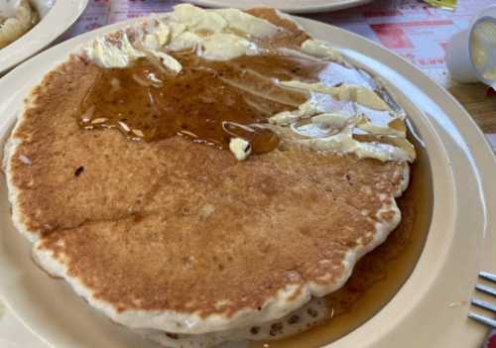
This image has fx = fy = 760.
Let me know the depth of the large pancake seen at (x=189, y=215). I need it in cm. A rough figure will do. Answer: about 38cm
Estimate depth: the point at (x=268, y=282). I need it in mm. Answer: about 359mm
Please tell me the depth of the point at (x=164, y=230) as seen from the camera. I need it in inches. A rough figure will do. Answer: about 15in
